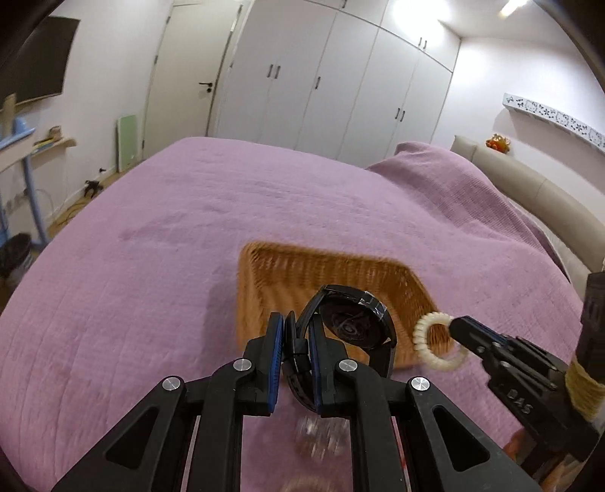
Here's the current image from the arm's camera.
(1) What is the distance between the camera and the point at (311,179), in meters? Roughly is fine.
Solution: 0.88 meters
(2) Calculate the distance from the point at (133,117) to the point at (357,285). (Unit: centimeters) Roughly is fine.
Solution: 270 centimeters
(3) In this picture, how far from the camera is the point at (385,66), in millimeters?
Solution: 1470 millimeters
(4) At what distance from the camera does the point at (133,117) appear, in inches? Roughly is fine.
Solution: 65 inches
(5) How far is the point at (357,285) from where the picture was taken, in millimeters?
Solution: 375 millimeters
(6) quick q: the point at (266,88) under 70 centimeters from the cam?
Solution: Nope
